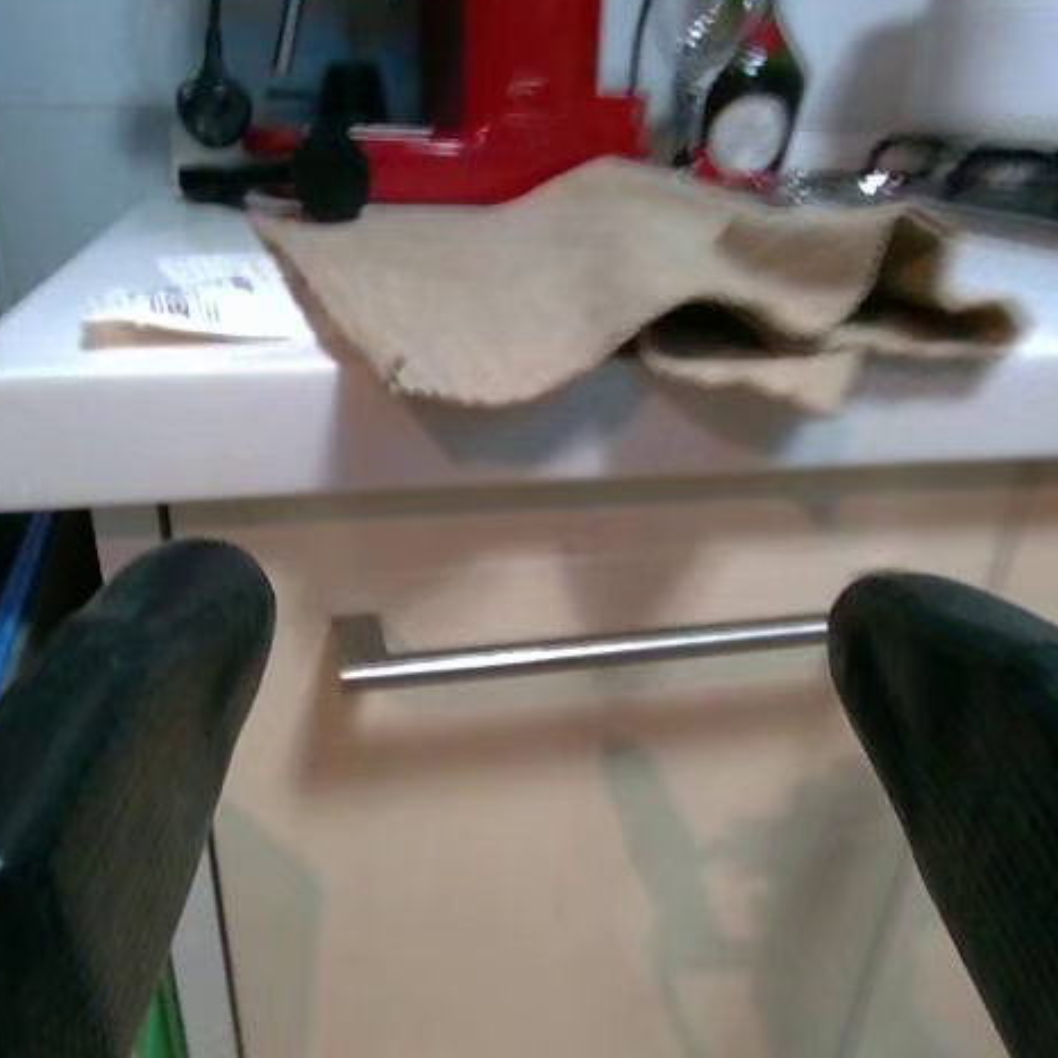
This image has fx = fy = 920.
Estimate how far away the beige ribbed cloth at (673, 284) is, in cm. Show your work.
True span ≈ 20.2 cm
Edge pixels: (293, 279), (947, 288)
Span in pixels = sqrt((947 - 293)^2 + (288 - 279)^2) = 654 px
Depth = focal length * true span / span in pixels = 920 * 20.2 / 654 = 28.4 cm
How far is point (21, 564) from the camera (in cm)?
27.0
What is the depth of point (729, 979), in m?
0.421
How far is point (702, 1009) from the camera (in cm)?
42.7
